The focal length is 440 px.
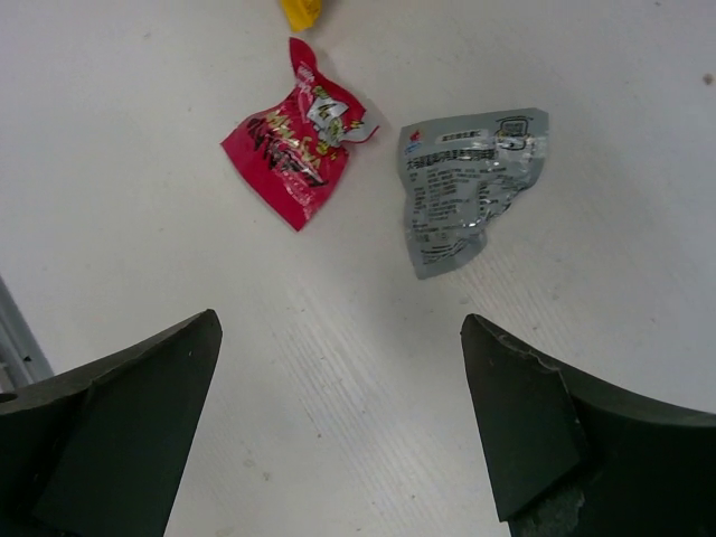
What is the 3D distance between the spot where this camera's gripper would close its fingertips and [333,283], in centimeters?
14.8

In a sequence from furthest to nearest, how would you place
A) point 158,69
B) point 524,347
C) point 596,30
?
point 158,69, point 596,30, point 524,347

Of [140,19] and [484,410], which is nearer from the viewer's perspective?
[484,410]

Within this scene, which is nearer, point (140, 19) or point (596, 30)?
point (596, 30)

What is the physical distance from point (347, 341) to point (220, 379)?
3.75 inches

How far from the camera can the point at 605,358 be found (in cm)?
26.8

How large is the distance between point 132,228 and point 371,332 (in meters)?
0.192

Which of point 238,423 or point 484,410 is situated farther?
point 238,423

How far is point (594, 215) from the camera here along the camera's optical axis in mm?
270

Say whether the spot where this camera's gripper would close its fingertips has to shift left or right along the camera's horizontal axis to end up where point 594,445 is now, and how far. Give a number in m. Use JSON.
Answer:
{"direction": "right", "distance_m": 0.044}

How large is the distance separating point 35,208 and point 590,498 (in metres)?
0.401

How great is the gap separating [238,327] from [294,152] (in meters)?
0.126

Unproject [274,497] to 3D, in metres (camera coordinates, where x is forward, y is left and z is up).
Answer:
(0.301, 0.058, -0.154)

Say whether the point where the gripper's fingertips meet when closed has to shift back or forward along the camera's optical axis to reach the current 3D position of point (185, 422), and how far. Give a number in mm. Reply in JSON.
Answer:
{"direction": "back", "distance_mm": 28}

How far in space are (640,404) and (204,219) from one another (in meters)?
0.292

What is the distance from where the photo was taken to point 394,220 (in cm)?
29.1

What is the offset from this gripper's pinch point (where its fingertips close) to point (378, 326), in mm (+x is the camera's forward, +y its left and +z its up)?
(142, -20, -17)

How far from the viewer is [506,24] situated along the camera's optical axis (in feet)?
0.919

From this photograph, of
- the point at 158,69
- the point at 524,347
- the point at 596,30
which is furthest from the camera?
the point at 158,69

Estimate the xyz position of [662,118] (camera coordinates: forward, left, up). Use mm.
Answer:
(265, -186, 96)

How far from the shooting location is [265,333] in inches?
11.96

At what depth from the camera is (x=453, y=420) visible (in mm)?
283

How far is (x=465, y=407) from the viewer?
0.924 feet

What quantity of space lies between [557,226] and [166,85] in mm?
291

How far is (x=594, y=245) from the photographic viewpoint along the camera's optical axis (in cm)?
27.0

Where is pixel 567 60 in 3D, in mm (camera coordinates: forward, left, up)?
(274, -132, 135)

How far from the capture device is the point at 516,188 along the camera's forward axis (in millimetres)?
253
